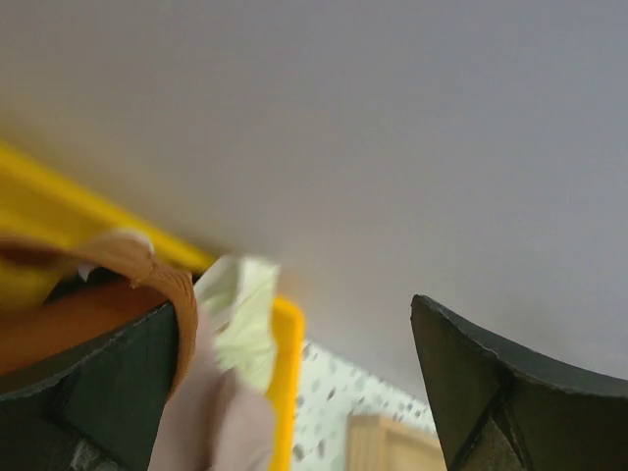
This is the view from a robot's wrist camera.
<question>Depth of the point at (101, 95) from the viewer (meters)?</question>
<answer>Depth: 0.235 meters.</answer>
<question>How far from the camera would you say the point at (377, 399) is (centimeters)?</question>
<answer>Somewhere near 60.2 centimeters.</answer>
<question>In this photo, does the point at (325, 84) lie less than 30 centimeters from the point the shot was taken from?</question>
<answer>yep</answer>
